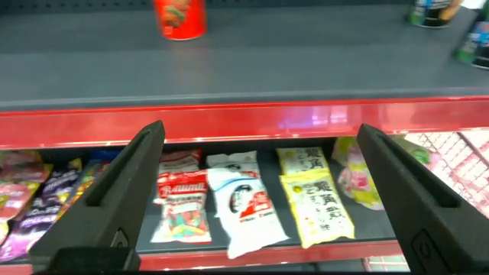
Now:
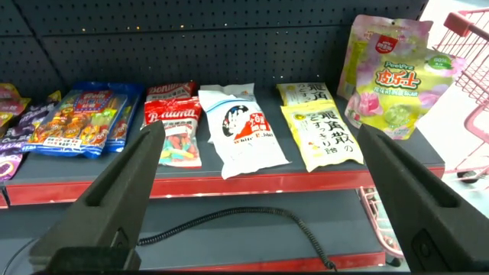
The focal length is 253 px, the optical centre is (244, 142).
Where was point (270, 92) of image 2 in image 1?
[271, 155]
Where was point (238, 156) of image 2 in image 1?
[244, 234]
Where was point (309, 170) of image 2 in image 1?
[305, 247]
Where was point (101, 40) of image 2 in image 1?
hidden
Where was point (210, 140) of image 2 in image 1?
[217, 216]
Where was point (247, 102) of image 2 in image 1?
[251, 181]
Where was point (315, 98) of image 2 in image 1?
[311, 166]
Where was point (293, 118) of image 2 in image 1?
[292, 189]
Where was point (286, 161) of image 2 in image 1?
[285, 237]
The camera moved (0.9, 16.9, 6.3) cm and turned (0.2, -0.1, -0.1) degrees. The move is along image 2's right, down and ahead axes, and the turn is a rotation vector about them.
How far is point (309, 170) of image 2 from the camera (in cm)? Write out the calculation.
In image 1: (305, 247)
Lens distortion: small
With the camera's turn undone = (305, 247) rotated by (-0.2, 0.1, 0.1) degrees = (305, 248)
Disparity in y = 248 - 170 = 78 px
Pixels from centre = 248 - 142 = 106 px
Depth = (focal length * move down - pixels from centre * move ahead) / disparity = (253 * 16.9 - 106 * 6.3) / 78 = (4275.7 - 667.8) / 78 = 3607.9 / 78 = 46.3 cm
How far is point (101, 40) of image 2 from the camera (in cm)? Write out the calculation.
In image 1: hidden, so can't triangulate
Depth by eye ~ 54.3 cm
